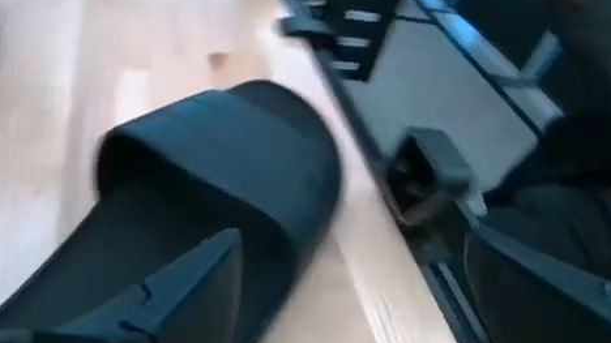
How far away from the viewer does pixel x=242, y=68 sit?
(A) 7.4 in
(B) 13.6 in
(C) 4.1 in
B
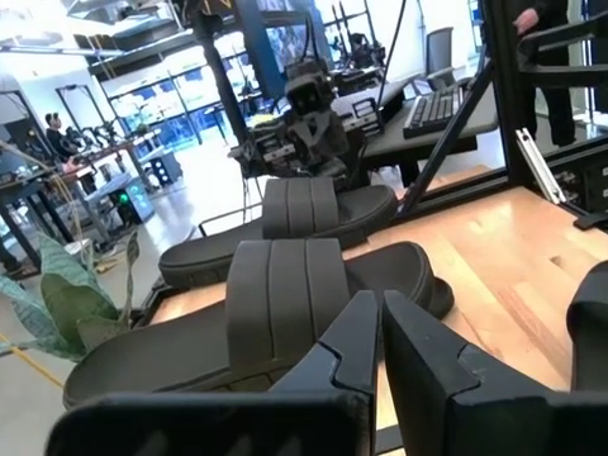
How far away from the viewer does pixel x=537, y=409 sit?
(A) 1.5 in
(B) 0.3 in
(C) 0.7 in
A
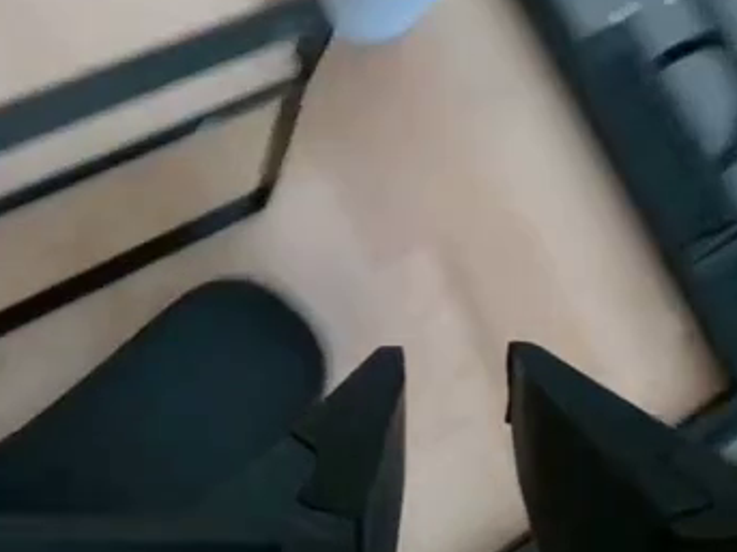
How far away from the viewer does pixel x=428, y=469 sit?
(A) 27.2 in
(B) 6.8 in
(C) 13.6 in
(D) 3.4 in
C
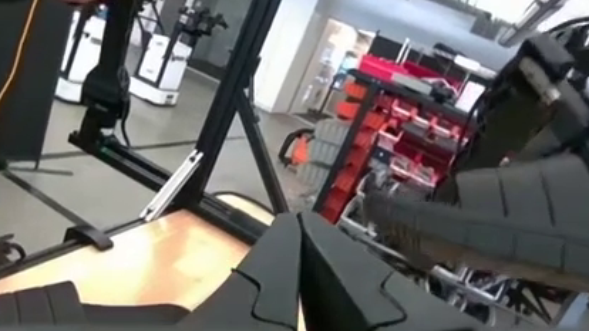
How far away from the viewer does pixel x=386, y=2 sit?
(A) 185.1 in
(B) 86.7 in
A
